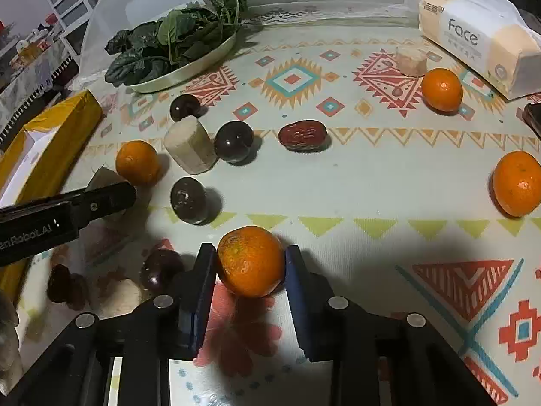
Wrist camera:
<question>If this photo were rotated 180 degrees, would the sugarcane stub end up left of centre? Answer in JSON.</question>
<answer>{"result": "yes"}</answer>
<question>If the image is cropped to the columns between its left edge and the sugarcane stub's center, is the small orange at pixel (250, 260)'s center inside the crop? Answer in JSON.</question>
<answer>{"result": "yes"}</answer>
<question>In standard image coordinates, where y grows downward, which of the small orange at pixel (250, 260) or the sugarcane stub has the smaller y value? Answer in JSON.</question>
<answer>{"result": "the sugarcane stub"}</answer>
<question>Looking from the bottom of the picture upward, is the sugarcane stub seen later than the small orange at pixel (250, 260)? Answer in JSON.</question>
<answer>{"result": "yes"}</answer>
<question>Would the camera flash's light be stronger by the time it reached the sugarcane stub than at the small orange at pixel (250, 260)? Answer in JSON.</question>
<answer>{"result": "no"}</answer>
